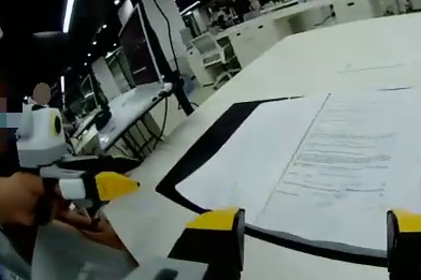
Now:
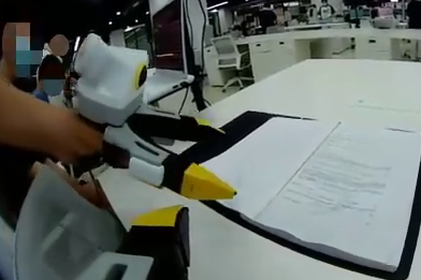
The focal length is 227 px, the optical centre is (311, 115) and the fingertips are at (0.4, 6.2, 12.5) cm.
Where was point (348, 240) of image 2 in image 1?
[359, 230]
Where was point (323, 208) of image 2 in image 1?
[326, 197]
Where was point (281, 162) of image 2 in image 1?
[274, 151]
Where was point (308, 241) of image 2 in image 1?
[316, 240]
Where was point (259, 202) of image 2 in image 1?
[257, 203]
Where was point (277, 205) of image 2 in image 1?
[275, 203]
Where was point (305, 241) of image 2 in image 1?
[312, 240]
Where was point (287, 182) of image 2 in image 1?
[282, 174]
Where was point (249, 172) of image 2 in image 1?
[243, 170]
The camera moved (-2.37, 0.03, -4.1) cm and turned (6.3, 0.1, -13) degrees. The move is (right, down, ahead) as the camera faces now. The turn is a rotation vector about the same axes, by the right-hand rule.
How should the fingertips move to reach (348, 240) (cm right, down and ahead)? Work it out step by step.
Match in image 1: (359, 230)
Lens distortion: too large to triangulate
Estimated depth ≈ 22.5 cm
Right of the camera ≈ 4.2 cm
Down from the camera ≈ 14.0 cm
From the fingertips = (right, down, depth) - fingertips = (4.2, 14.0, 22.5) - (0.4, 6.2, 12.5) = (3.8, 7.8, 10.0) cm
Between the fingers? no
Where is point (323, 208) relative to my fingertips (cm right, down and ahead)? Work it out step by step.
Match in image 1: (326, 197)
Lens distortion: too large to triangulate
Estimated depth ≈ 27.7 cm
Right of the camera ≈ 1.6 cm
Down from the camera ≈ 12.1 cm
From the fingertips = (right, down, depth) - fingertips = (1.6, 12.1, 27.7) - (0.4, 6.2, 12.5) = (1.2, 5.9, 15.2) cm
Between the fingers? no
